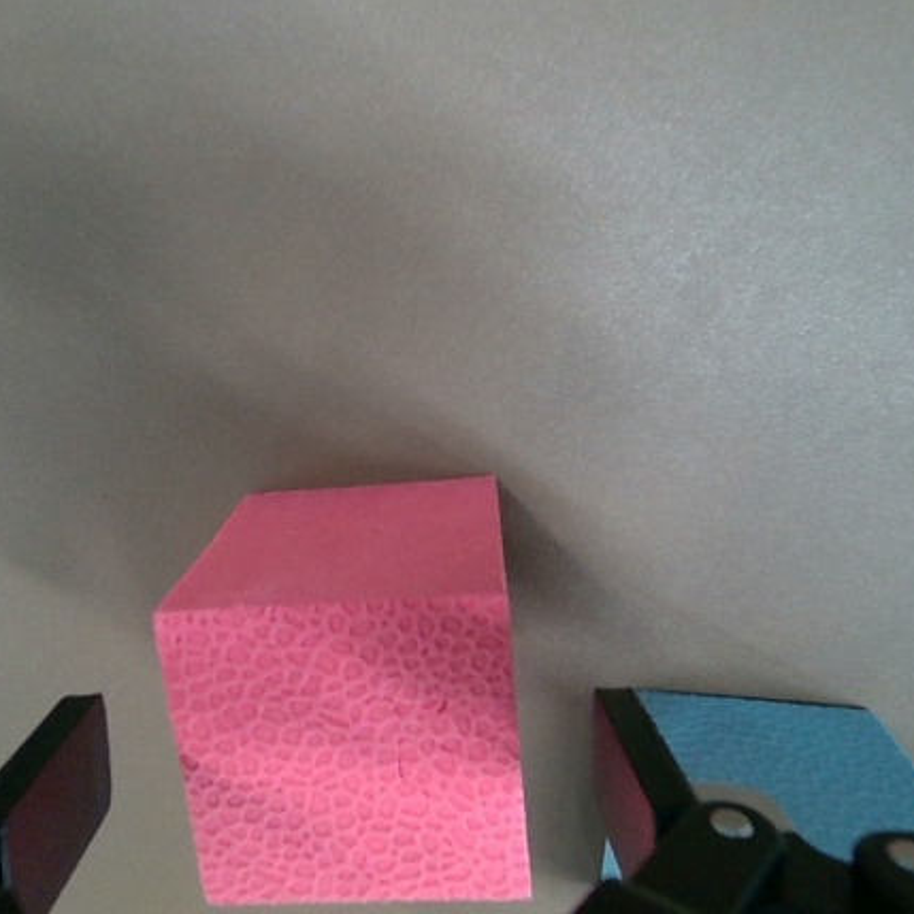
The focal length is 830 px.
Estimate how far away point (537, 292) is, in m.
0.177
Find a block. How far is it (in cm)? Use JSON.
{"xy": [337, 653], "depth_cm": 13.5}
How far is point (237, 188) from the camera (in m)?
0.177
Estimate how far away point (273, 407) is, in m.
0.188
